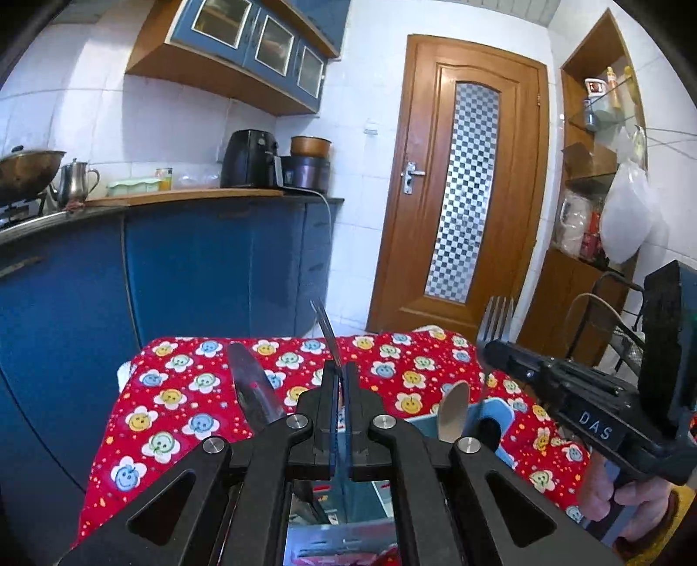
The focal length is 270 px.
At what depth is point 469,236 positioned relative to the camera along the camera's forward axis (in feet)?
4.330

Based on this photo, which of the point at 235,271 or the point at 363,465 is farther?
the point at 235,271

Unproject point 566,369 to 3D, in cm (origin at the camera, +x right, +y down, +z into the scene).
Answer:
(16.0, 5.1, 13.7)

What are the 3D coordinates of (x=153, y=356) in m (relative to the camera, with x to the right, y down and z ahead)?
(-0.273, 0.084, 0.315)

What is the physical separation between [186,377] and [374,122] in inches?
59.81

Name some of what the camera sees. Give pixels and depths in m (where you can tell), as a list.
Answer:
- wooden door [466, 183]: 1.230 m
- knife blade [251, 392]: 0.118 m
- wire rack [633, 351]
- spoon [453, 412]: 0.156 m
- light blue utensil holder [492, 412]: 0.184 m
- steel fork [326, 328]

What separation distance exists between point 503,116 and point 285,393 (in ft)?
5.288

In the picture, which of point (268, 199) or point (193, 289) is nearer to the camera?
point (193, 289)

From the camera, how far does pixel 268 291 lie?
41.64 inches

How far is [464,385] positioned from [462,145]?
57.04 inches

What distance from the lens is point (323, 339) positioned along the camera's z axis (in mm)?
438

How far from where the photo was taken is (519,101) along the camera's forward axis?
0.937 metres

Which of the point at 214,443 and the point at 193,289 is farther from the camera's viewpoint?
the point at 193,289

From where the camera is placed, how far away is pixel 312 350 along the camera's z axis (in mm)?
406

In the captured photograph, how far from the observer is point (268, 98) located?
1.074 metres

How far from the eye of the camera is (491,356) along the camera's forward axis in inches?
6.17

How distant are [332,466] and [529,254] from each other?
1.576m

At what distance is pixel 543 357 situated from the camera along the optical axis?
0.438 ft
